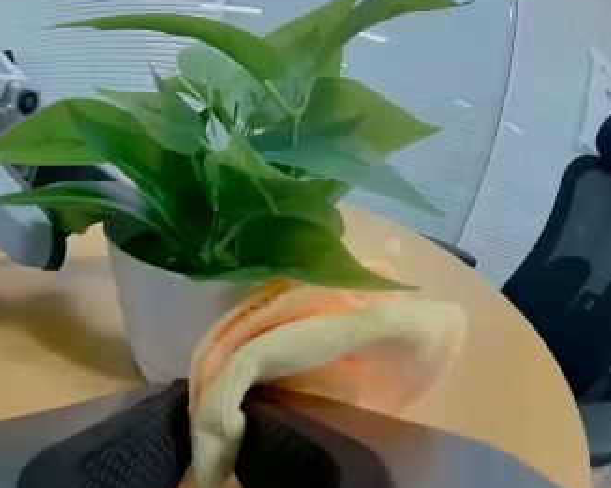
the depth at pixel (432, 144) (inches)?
I'd estimate 41.9 in.
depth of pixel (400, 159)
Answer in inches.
Approximately 42.1 in.
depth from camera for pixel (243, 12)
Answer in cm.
Its depth is about 77.1 cm.
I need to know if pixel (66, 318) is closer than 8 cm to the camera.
no
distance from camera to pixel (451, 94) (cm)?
99.7 cm.
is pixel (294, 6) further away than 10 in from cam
yes
